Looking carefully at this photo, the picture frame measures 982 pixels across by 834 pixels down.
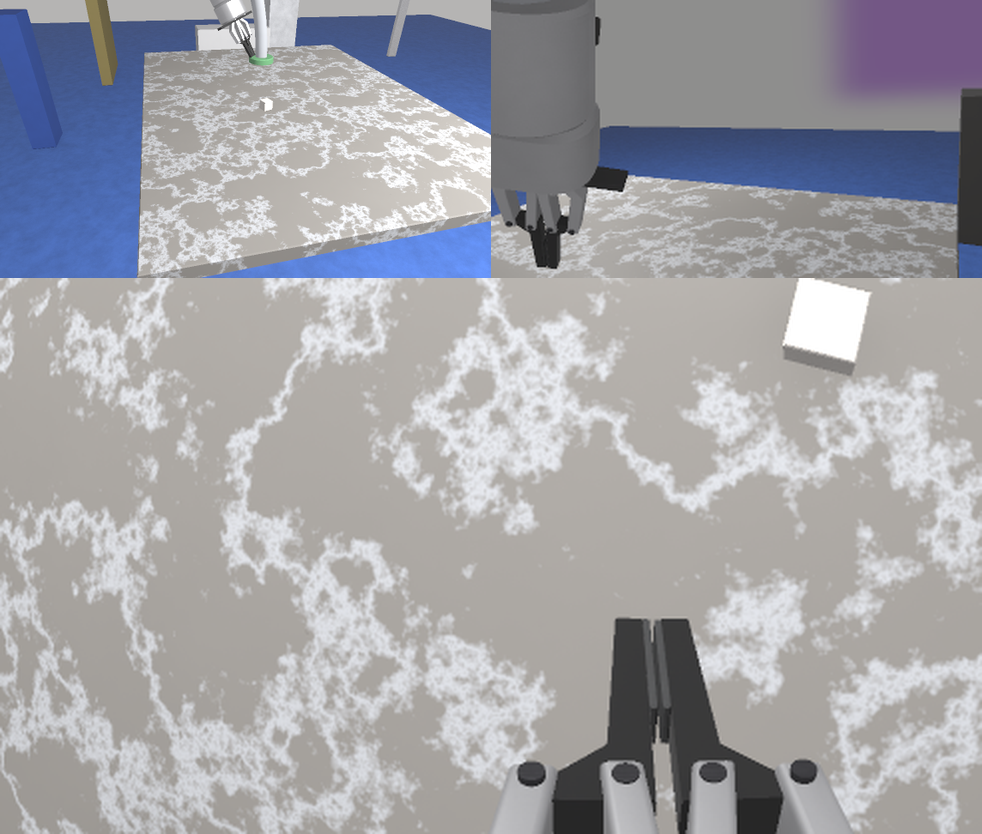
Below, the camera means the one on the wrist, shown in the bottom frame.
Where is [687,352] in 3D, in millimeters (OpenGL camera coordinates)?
(69, 72, -276)

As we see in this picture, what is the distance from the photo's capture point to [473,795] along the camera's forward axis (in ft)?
1.03

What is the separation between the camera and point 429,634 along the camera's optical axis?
12.50 inches

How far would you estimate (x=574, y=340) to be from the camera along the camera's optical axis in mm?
291

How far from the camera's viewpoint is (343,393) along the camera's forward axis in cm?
32.8

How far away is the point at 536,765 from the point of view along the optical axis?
0.13 m

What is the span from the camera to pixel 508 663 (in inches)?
12.04

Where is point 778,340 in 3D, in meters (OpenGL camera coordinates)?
(0.099, 0.075, -0.264)

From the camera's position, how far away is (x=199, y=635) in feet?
1.19

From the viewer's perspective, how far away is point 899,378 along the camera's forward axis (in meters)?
0.25

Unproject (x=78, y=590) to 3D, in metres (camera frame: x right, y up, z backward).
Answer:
(-0.218, -0.021, -0.393)

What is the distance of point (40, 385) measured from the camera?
40.3 centimetres
